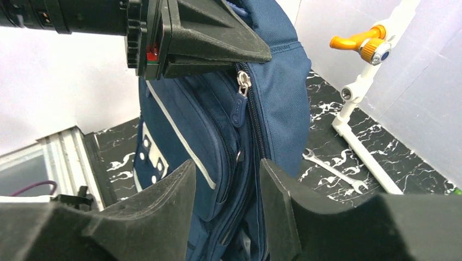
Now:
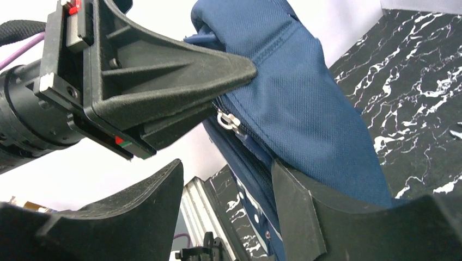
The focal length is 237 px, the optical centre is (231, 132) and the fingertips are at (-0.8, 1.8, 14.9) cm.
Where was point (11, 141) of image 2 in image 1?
[25, 2]
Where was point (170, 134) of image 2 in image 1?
[187, 71]
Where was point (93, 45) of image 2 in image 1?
out of view
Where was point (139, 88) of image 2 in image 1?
[195, 26]
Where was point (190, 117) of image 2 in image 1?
[212, 66]
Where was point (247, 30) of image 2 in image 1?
[273, 26]
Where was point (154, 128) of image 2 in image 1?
[184, 61]
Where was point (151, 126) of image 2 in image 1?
[182, 59]
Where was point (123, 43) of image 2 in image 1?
out of view
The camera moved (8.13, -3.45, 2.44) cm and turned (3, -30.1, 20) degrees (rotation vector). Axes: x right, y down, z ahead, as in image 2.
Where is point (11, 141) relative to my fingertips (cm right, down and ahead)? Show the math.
In image 1: (25, 2)
Lens distortion: small
Corrected for the turn = (25, 2) rotated by (-3, 30.1, -20) degrees = (166, 87)
Shift in x = 166 − 11 = 155 px
Pixels from centre = 166 − 231 = -65 px
Depth = (focal length × move right − pixels from centre × move ahead) ÷ shift = (237 × 8.13 − (-65) × 2.44) ÷ 155 = (1926.81 − (-158.6)) ÷ 155 = 2085.41 ÷ 155 = 13.5 cm
Right of the camera ≈ -12.7 cm
Down from the camera ≈ 0.5 cm
From the fingertips = (right, down, depth) − fingertips = (-12.7, 0.5, 13.5) − (-0.8, 1.8, 14.9) = (-11.9, -1.3, -1.4) cm
Between the fingers? no
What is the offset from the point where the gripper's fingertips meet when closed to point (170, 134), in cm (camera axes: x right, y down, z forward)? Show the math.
In image 1: (187, 71)
Lens distortion: small
Corrected for the turn = (187, 71) rotated by (-3, 30.1, -20) degrees = (295, 80)
Shift in x = 295 − 170 = 125 px
Pixels from centre = 295 − 231 = 64 px
Depth = (focal length × move right − pixels from centre × move ahead) ÷ shift = (237 × 8.13 − 64 × 2.44) ÷ 125 = (1926.81 − 156.16) ÷ 125 = 1770.65 ÷ 125 = 14.2 cm
Right of the camera = (x − centre x) × depth ÷ focal length = (170 − 231) × 14.2 ÷ 237 = -3.7 cm
Down from the camera = (y − centre y) × depth ÷ focal length = (134 − 132) × 14.2 ÷ 237 = 0.1 cm
From the fingertips = (right, down, depth) − fingertips = (-3.7, 0.1, 14.2) − (-0.8, 1.8, 14.9) = (-2.9, -1.7, -0.7) cm
Between the fingers? maybe
